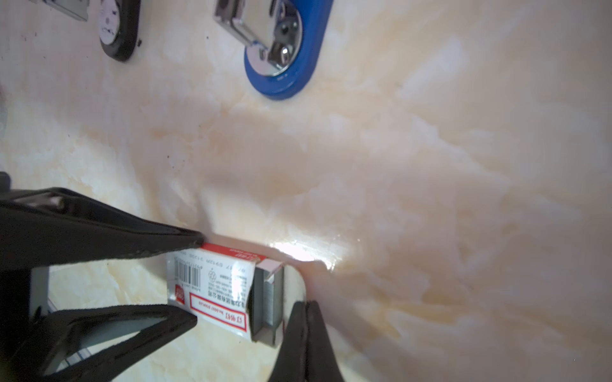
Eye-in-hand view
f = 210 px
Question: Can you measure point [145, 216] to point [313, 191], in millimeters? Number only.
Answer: 141

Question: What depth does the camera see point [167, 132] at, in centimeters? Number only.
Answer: 14.4

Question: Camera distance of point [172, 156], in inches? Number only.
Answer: 5.7

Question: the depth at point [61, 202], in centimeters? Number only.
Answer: 11.0

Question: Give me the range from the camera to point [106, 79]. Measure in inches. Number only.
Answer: 6.9

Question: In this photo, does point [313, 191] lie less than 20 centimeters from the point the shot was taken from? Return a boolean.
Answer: True

